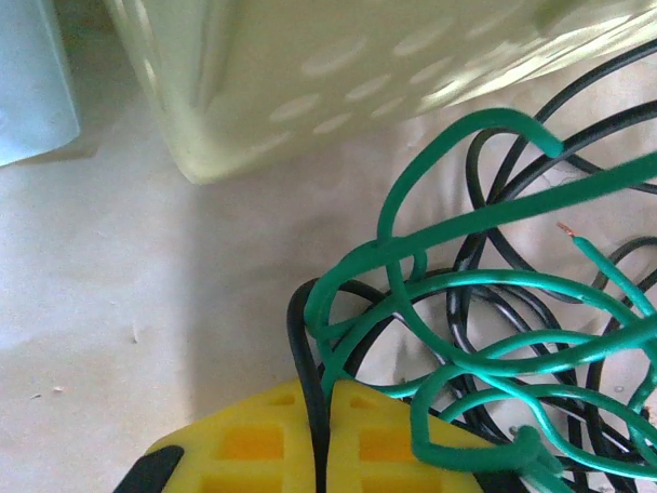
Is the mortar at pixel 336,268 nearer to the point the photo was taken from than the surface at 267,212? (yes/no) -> I don't see a mortar.
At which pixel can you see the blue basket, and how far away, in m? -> 12,82, 0.056 m
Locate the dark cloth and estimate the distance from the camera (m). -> This photo doesn't show any dark cloth.
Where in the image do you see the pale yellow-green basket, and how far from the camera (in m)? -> 304,82, 0.060 m
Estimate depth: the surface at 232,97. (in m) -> The camera depth at the surface at 232,97 is 0.055 m.
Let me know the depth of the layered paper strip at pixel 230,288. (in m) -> I don't see the layered paper strip anywhere in the frame.
